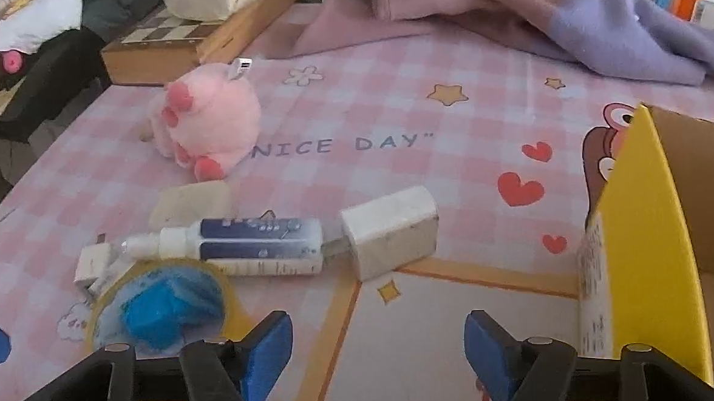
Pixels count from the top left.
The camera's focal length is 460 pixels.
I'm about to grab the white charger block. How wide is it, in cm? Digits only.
5.2

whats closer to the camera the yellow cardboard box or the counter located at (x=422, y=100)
yellow cardboard box

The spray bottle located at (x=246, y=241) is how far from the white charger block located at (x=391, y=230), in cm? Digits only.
7.9

